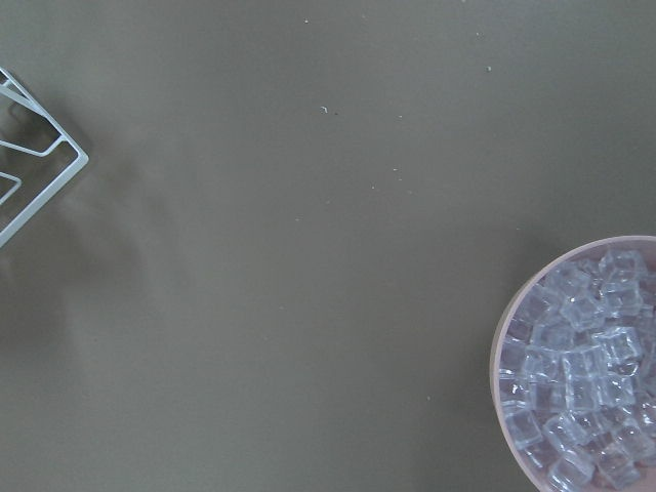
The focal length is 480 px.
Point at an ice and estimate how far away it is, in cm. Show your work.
Position in the image: (523, 424)
Opposite edges: (516, 411), (530, 444)
Size in pixels = √((530 - 516)² + (444 - 411)²) = 36 px
Real size ≈ 2.4 cm
Depth = focal length · real size / size in pixels = 480 · 2.4 / 36 = 32.0 cm
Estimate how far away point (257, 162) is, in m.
0.437
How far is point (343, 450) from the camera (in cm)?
41.4
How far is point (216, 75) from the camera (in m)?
0.445
